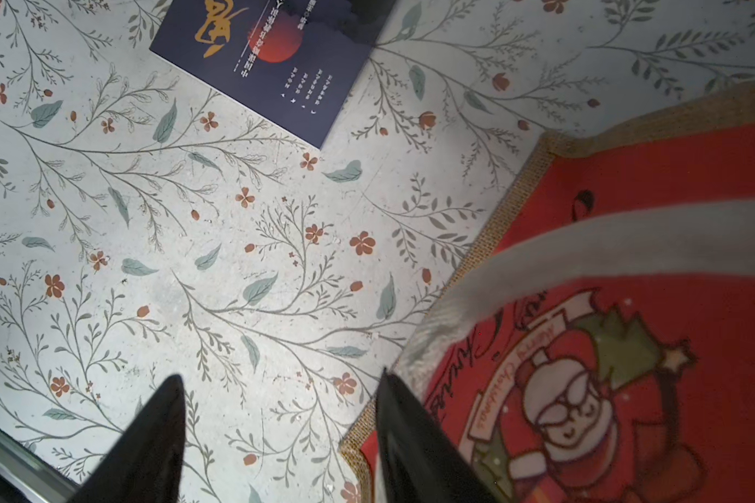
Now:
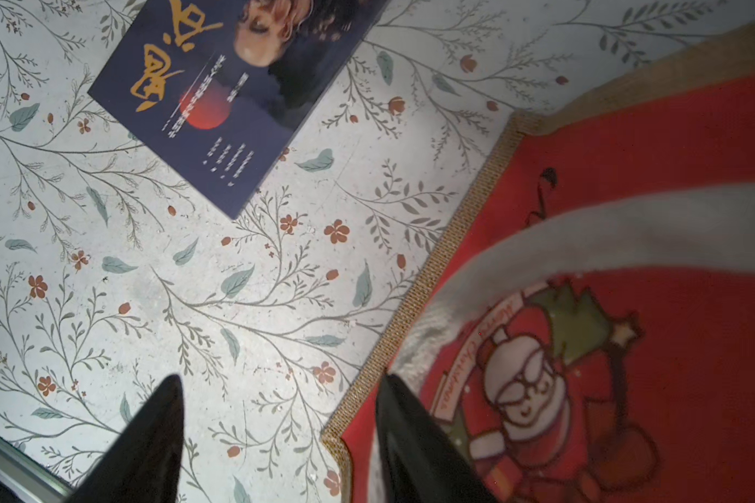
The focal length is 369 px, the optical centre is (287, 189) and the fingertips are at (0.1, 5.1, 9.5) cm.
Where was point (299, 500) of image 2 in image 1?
out of view
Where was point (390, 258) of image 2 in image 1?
[416, 271]
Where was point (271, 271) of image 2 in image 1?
[294, 280]
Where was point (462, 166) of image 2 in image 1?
[491, 183]
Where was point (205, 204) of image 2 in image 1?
[229, 210]
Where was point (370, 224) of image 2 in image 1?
[397, 237]
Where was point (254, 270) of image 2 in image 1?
[277, 278]
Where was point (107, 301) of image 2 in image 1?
[125, 303]
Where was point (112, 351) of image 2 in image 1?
[129, 354]
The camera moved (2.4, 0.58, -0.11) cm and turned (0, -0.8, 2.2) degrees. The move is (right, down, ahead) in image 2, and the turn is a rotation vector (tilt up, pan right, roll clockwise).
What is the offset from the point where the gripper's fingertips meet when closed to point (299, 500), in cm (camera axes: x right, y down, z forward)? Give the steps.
Same point in image 1: out of view, so can't triangulate
Depth ~ 26.8 cm
Right of the camera ~ 0.9 cm
Down from the camera ~ 21.2 cm
Offset = (right, down, depth) - fingertips = (0.9, 21.2, 26.8) - (0.1, 5.1, 9.5) = (0.8, 16.1, 17.3) cm
Would the fingertips close on that exact spot? no
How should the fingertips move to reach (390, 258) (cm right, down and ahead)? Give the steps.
Same point in image 1: (416, 271)
Lens distortion: small
Without the rotation = (416, 271) rotated by (0, 0.8, -2.2) degrees = (425, 266)
Disparity in x = 425 - 390 = 35 px
Pixels from centre = 425 - 287 = 138 px
Depth = (focal length * move right - pixels from centre * move ahead) / disparity = (369 * 2.4 - 138 * (-0.11)) / 35 = (885.6 - (-15.18)) / 35 = 900.78 / 35 = 25.7 cm
Right of the camera ~ 7.2 cm
Down from the camera ~ 4.5 cm
Offset = (right, down, depth) - fingertips = (7.2, 4.5, 25.7) - (0.1, 5.1, 9.5) = (7.1, -0.6, 16.2) cm
Would the fingertips close on that exact spot? no
